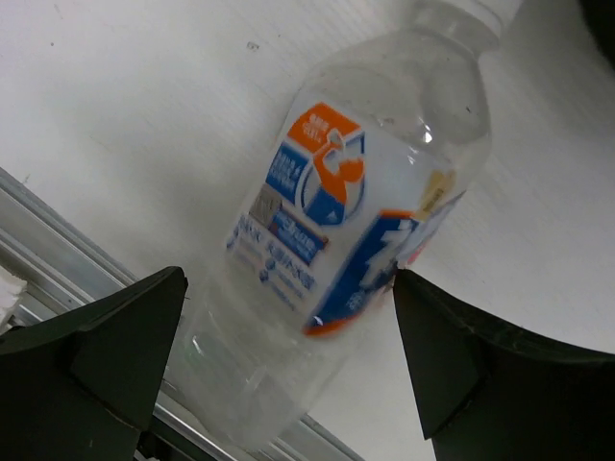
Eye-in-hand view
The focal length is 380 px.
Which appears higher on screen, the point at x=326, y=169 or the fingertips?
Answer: The point at x=326, y=169 is higher in the picture.
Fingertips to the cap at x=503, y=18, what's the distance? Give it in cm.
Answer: The gap is 14.0 centimetres.
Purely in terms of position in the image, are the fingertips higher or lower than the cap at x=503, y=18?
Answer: The fingertips are lower in the image.
